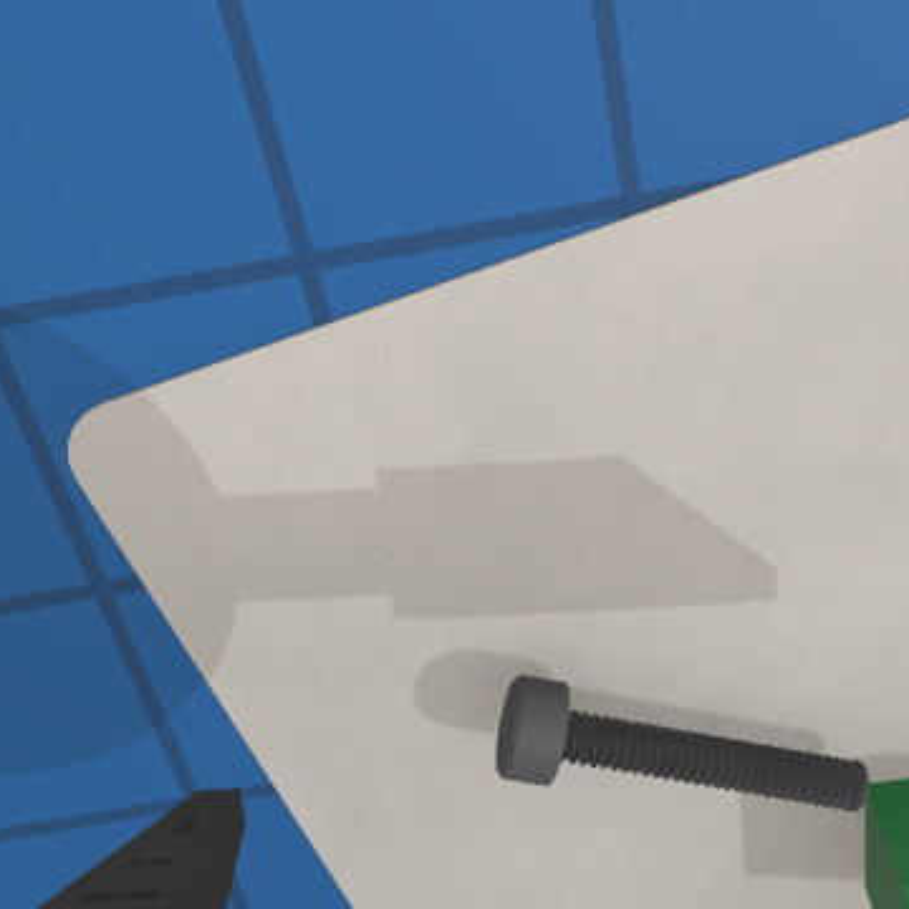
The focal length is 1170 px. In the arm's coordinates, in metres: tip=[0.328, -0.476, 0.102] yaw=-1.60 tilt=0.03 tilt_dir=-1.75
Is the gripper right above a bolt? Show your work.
Bolt: at (592, 738)
Going straight down, the gripper lands at: (623, 627)
Gap right in the picture: about -0.006 m
Gap up in the picture: about -0.013 m
Picture right, in the arm's axes = (cos(yaw), sin(yaw)) = (cos(-1.60), sin(-1.60)) = (-0.029, -1.000)
Picture up, in the arm's axes = (-sin(yaw), cos(yaw)) = (1.000, -0.029)
Move = gap right * picture right + gap up * picture up = -0.006 * (-0.029, -1.000) + (-0.013) * (1.000, -0.029) = (-0.013, 0.006) m
Goal = tip + move = (0.328, -0.476) + (-0.013, 0.006) = (0.315, -0.470) m
Distance to move = sqrt((-0.013)^2 + 0.006^2) = 0.014 m
Lined up (within 0.02 m)? 0.014 < 0.02, so yes
